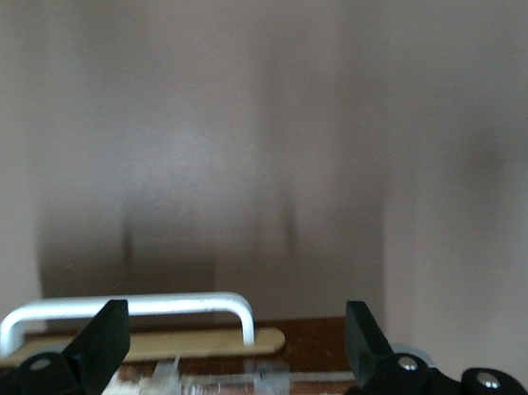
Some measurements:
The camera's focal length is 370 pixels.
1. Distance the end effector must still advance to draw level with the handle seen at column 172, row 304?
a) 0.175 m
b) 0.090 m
b
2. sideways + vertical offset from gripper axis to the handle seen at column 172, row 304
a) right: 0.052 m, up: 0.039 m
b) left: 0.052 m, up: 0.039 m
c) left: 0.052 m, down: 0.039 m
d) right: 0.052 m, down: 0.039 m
c
